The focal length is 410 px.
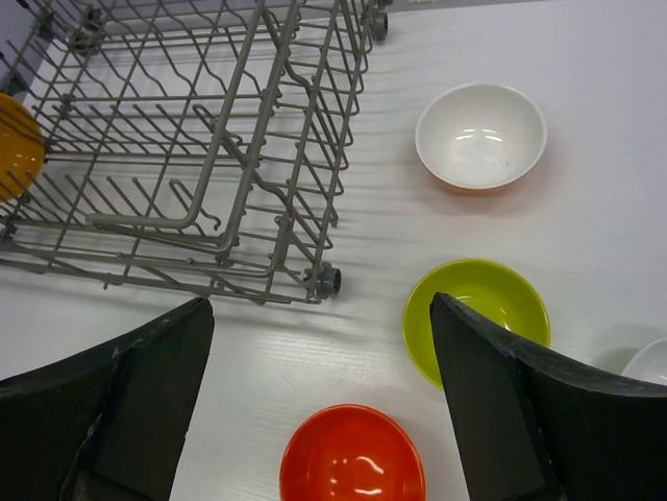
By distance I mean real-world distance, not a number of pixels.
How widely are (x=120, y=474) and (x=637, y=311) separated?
0.400 m

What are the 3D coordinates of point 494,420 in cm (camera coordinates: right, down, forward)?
(3.5, 3.7, 9.1)

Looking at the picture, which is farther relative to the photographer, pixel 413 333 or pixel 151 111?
pixel 151 111

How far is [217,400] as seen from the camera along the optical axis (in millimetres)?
408

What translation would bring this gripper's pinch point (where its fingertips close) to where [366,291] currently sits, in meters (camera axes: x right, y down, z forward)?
(0.036, 0.019, 0.261)

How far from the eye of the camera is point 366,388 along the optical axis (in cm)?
37.9

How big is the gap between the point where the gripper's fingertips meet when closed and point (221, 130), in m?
0.108

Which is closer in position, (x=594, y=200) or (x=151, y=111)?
(x=594, y=200)

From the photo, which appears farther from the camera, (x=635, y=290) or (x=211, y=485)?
(x=211, y=485)

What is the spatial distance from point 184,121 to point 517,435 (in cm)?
53.1

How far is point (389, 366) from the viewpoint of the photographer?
0.381m

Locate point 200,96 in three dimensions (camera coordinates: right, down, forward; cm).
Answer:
(-16.6, -19.3, 50.4)

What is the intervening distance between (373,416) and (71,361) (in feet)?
0.882

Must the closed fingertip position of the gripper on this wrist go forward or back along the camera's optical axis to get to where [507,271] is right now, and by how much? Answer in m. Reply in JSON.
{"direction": "forward", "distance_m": 0.189}

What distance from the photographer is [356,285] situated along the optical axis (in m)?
0.414

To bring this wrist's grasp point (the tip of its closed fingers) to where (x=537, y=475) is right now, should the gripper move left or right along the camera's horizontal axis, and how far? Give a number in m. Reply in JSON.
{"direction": "right", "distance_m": 0.041}

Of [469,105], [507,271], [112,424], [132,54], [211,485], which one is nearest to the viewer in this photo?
[112,424]

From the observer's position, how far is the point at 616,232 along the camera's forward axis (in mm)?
373

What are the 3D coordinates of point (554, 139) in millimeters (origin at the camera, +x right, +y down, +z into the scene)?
(224, -116, 416)

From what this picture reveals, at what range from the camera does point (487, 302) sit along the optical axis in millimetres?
367

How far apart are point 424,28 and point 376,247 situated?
29.1cm

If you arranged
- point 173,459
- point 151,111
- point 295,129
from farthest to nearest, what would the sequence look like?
point 151,111
point 295,129
point 173,459

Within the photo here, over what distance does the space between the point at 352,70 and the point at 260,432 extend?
16.20 inches

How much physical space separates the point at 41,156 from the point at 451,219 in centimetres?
51.0

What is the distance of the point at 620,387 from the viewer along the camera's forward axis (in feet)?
0.212

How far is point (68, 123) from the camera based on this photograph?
21.88 inches

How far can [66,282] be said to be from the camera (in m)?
0.502
